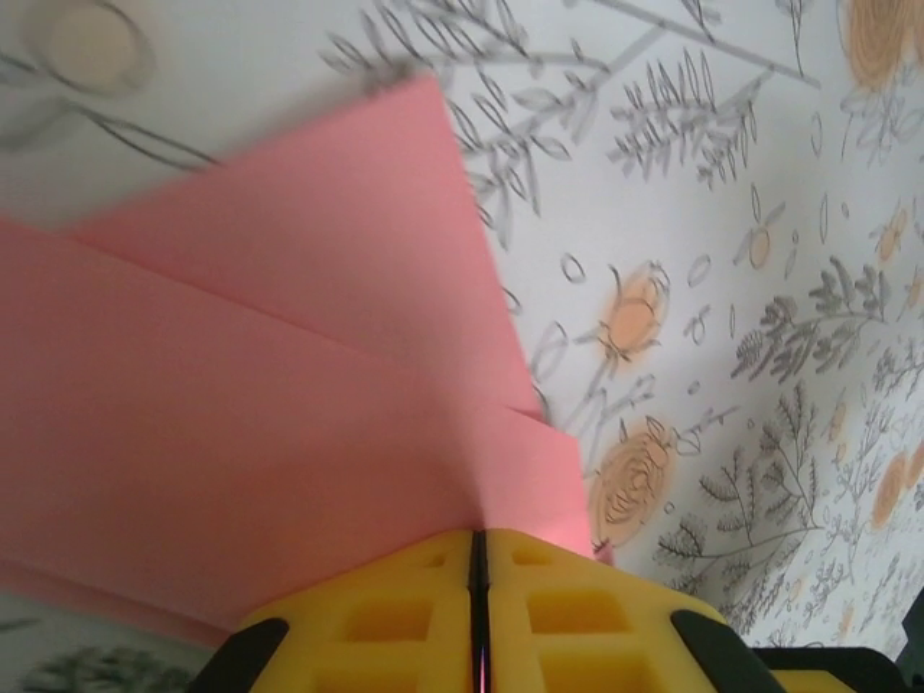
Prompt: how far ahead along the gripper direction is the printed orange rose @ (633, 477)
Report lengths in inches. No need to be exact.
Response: Approx. 1 in.

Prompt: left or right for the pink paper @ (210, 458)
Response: Left for the pink paper @ (210, 458).

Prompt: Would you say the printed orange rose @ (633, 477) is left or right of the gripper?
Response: My answer: right.

